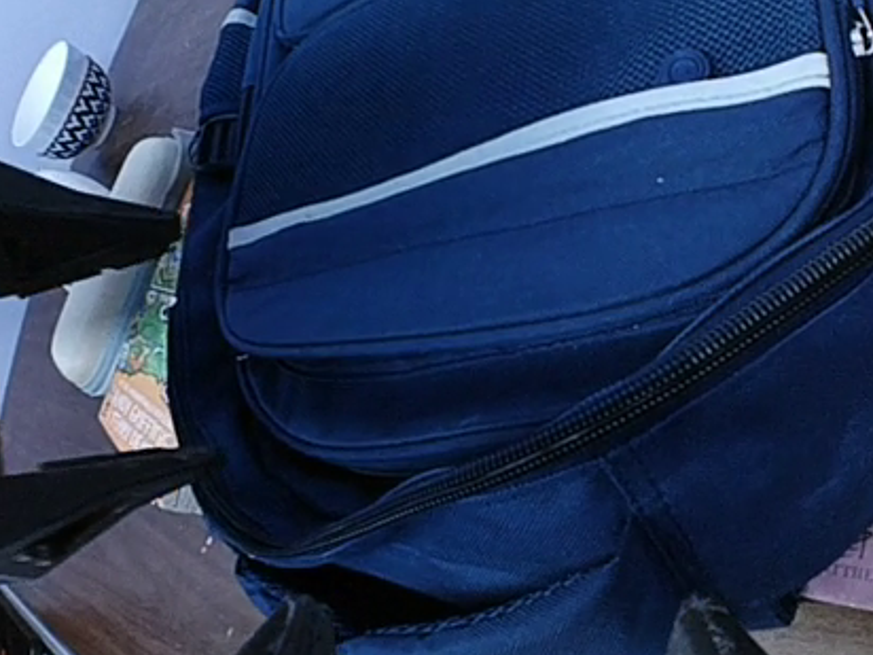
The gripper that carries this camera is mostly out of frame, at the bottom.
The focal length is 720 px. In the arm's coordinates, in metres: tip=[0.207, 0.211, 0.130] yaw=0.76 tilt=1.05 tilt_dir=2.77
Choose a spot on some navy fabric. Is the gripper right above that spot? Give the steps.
Navy fabric: pixel (539, 397)
Going straight down, the gripper lands at: (675, 609)
Offset right in the image ≈ -0.033 m
Offset up in the image ≈ 0.056 m
Image right, in the arm's axes = (cos(yaw), sin(yaw)) = (cos(0.76), sin(0.76)) = (0.725, 0.689)
Image up, in the arm's axes = (-sin(yaw), cos(yaw)) = (-0.689, 0.725)
Move = offset right × image right + offset up × image up = -0.033 × (0.725, 0.689) + 0.056 × (-0.689, 0.725) = (-0.063, 0.018) m
New position = tip + move = (0.207, 0.211) + (-0.063, 0.018) = (0.144, 0.229) m
Length of the move = √((-0.063)² + 0.018²) = 0.066 m
Lined up (within 0.02 m)? 0.066 ≥ 0.02, so no
